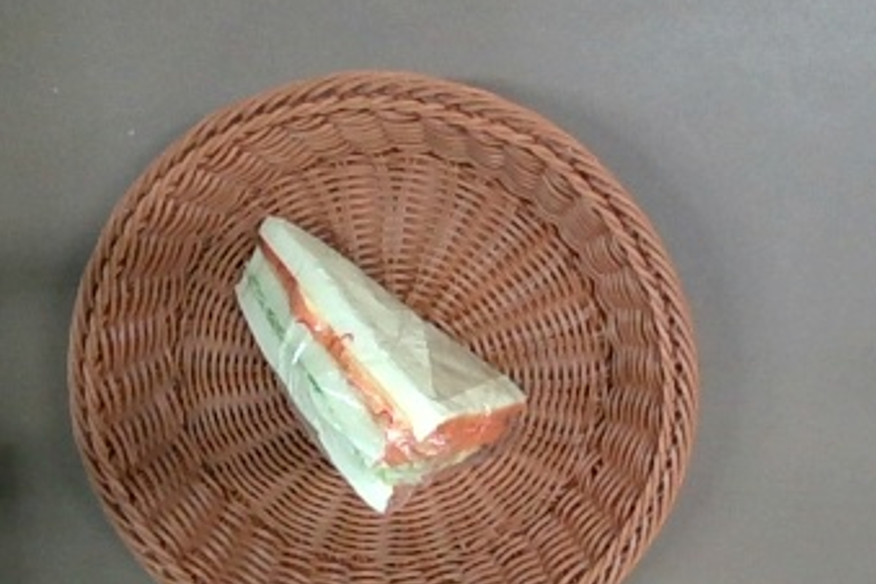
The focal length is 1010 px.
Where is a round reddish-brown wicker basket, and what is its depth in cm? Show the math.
Pixel: (187, 512)
Edge pixels: (68, 375), (696, 375)
Apparent size = 696 − 68 = 628 px
Real size ≈ 29.0 cm
Depth = focal length × real size ÷ apparent size = 1010 × 29.0 ÷ 628 = 46.6 cm
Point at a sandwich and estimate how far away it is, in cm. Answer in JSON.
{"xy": [373, 363], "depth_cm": 41.2}
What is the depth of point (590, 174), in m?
0.45
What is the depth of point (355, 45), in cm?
48.8
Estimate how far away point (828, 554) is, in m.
0.54
